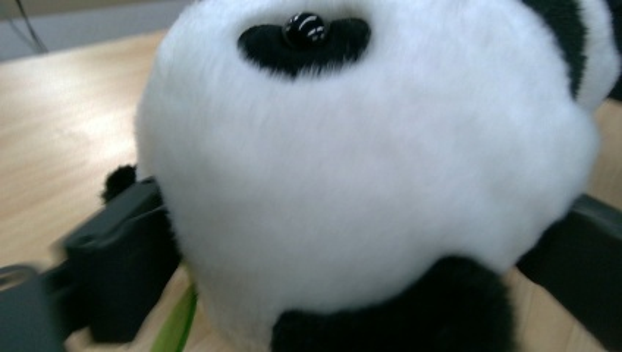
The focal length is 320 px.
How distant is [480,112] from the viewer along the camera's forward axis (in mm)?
62

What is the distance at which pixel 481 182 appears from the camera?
6.1 centimetres

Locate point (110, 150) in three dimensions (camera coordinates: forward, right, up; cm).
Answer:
(23.3, -14.7, 1.8)

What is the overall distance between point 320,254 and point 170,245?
0.040 m

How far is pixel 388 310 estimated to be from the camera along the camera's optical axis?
6.2 cm

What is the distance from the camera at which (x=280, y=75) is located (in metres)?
0.064

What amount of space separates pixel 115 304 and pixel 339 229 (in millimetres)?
48

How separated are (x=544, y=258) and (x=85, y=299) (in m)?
0.096

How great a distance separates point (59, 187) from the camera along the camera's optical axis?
0.203 meters

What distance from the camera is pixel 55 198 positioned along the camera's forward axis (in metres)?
0.196

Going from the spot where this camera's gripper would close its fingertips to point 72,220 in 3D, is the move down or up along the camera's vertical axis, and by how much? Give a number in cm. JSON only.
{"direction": "down", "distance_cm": 2.0}

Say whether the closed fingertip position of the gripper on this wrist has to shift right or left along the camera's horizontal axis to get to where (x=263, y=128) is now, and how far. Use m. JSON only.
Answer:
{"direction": "left", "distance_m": 0.020}

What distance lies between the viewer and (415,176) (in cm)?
6.0

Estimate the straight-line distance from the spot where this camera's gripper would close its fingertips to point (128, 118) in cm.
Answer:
22.9

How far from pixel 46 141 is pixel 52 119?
0.030 m

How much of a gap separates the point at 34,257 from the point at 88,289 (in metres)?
0.150

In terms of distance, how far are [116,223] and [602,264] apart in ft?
0.312

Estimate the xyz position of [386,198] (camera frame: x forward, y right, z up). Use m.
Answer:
(0.060, 0.014, -0.004)

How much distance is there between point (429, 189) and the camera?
0.060 meters

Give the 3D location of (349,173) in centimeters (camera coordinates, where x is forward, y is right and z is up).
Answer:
(6.0, 0.8, 0.0)

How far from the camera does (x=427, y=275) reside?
61 millimetres

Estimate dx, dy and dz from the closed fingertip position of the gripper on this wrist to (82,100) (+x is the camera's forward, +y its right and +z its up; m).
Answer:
(0.162, -0.208, 0.072)
